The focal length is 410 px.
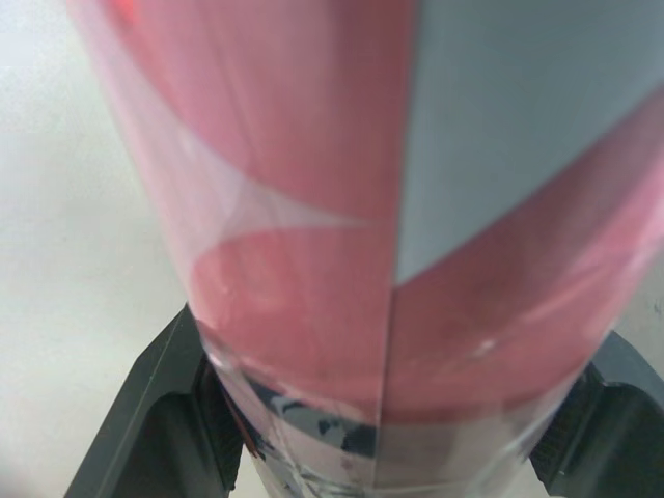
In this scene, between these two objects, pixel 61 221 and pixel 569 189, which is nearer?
pixel 569 189

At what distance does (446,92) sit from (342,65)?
0.016 meters

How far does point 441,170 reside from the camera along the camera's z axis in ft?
0.212

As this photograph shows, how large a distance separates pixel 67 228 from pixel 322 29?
0.327ft

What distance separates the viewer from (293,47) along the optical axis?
0.061m

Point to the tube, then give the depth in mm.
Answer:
[364, 209], 64 mm

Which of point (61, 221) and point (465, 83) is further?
point (61, 221)

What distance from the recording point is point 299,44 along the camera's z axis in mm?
61

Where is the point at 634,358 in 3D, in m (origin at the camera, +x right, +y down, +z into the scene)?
(0.051, 0.019, 0.068)

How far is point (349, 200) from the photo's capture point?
0.211ft

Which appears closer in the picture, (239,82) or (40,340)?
(239,82)

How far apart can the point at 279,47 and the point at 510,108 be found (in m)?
0.037

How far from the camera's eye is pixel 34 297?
119 mm

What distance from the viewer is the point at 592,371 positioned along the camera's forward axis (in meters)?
0.063

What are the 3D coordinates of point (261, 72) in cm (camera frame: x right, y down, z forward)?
(-1.1, -2.8, 6.4)

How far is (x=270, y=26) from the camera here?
6.1 centimetres

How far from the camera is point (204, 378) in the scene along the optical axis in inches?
2.59

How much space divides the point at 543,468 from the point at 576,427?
0.039 ft
